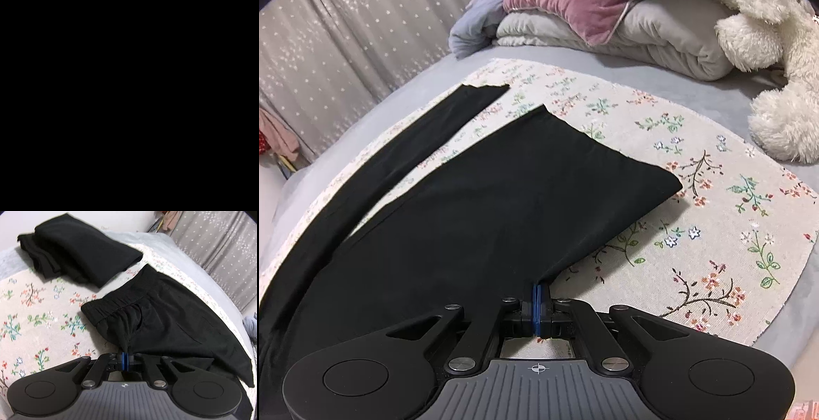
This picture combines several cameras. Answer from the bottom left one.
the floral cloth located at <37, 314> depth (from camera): 16 cm
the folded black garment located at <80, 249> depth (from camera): 22 cm
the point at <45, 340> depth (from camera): 14 cm
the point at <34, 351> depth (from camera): 13 cm
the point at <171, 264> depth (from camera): 54 cm
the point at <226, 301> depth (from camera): 79 cm
